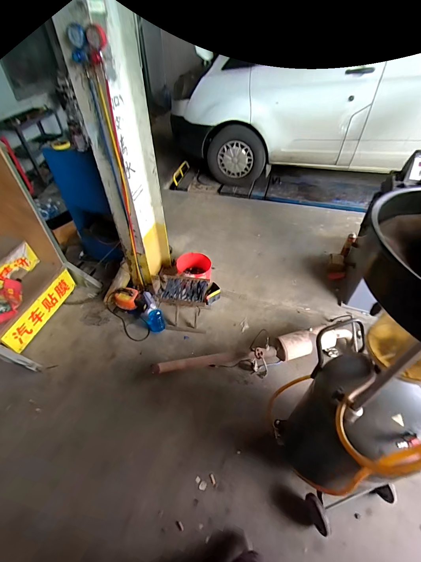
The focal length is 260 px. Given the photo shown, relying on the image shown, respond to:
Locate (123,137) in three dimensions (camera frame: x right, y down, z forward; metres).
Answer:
(-0.487, -0.800, 1.469)

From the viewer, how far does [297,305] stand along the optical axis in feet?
6.42

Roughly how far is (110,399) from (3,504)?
0.57 meters

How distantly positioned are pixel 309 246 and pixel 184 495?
2.16m

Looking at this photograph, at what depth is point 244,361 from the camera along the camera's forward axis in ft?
5.41

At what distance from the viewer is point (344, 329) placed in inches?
65.95

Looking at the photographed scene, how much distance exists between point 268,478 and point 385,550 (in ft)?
1.66

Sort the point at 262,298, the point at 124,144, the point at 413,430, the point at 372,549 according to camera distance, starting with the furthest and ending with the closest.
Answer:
the point at 262,298 → the point at 124,144 → the point at 372,549 → the point at 413,430

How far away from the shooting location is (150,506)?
122.0cm

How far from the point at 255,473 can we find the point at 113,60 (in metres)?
2.14

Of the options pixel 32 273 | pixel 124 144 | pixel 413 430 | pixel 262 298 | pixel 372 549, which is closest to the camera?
pixel 413 430

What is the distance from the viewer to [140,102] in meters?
1.48

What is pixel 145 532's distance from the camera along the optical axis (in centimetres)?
115.5

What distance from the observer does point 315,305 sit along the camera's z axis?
200.7 cm

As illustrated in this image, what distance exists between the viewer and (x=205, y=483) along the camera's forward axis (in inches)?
50.03

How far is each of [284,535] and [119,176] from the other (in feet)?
6.07

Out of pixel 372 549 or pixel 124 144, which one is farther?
pixel 124 144

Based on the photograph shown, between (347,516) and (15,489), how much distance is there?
1471 mm

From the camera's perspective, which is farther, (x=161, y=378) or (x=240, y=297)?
(x=240, y=297)

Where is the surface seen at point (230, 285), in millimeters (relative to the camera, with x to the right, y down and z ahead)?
(162, 40, 2142)

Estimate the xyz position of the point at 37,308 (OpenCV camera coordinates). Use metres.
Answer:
(-1.122, 0.178, 1.713)

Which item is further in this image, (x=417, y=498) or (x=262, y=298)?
(x=262, y=298)

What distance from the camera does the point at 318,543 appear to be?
110.4cm
